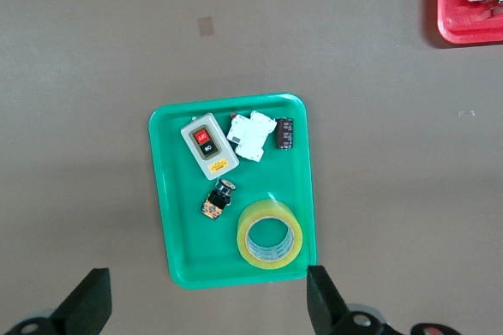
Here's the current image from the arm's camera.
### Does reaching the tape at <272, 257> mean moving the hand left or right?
Right

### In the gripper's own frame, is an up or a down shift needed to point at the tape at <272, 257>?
Down

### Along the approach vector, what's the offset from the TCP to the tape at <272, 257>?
40.1 centimetres

